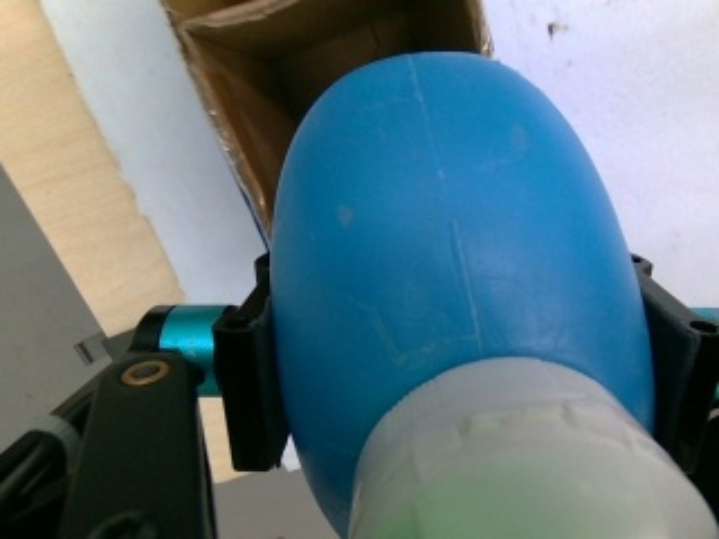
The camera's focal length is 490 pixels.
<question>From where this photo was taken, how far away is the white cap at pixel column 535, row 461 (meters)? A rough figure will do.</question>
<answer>0.05 meters</answer>
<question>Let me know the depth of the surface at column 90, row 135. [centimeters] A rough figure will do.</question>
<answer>36 centimeters</answer>
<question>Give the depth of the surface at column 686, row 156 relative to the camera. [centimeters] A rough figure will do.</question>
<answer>33 centimeters</answer>
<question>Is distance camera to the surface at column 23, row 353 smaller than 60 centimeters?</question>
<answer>no</answer>
